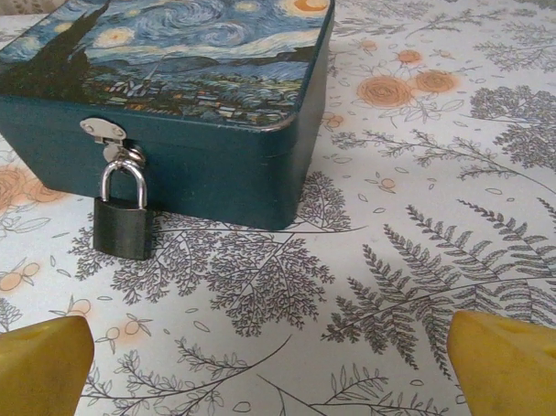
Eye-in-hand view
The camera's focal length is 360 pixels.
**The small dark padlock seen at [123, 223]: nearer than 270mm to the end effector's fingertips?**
Yes.

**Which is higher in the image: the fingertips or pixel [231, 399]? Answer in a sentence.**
The fingertips are higher in the image.

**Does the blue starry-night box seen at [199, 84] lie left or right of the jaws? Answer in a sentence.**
The blue starry-night box seen at [199, 84] is positioned to the gripper's left.

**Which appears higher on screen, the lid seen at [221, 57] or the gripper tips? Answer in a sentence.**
In the shot, the lid seen at [221, 57] appears higher than the gripper tips.

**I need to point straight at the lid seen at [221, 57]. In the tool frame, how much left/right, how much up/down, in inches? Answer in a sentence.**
The sideways and vertical offset from the gripper's axis to the lid seen at [221, 57] is 0.9in to the left and 2.4in up.

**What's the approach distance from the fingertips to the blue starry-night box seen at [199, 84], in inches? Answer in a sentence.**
The approach-axis offset between the TCP and the blue starry-night box seen at [199, 84] is 3.9in.

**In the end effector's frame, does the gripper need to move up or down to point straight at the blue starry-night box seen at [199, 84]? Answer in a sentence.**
To aim directly at the blue starry-night box seen at [199, 84], the end effector must shift, in its own frame, up.

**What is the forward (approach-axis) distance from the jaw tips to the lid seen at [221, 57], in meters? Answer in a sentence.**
To be level with the lid seen at [221, 57], the gripper must still advance 0.118m.

